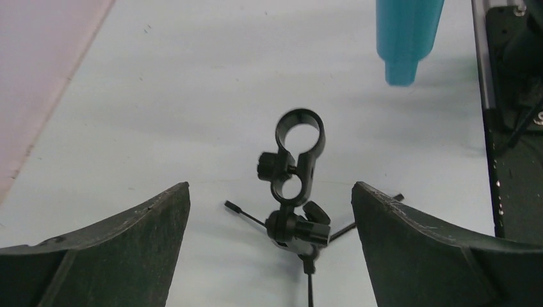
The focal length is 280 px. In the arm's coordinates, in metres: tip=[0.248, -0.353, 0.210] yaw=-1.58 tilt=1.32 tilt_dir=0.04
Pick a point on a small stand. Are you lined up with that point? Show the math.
Small stand: pixel (298, 233)
Where the gripper would land, going straight down: (272, 191)
Gap right in the image: about 0.012 m
Gap up in the image: about -0.022 m
Image right, in the arm's axes = (cos(yaw), sin(yaw)) = (cos(-1.58), sin(-1.58)) = (-0.009, -1.000)
Image up, in the arm's axes = (-sin(yaw), cos(yaw)) = (1.000, -0.009)
Move = gap right * image right + gap up * image up = 0.012 * (-0.009, -1.000) + (-0.022) * (1.000, -0.009) = (-0.022, -0.012) m
Target = tip + move = (0.248, -0.353) + (-0.022, -0.012) = (0.226, -0.365) m
Distance to move = sqrt((-0.022)^2 + (-0.012)^2) = 0.025 m
Lined up (within 0.02 m)? 0.025 >= 0.02, so no
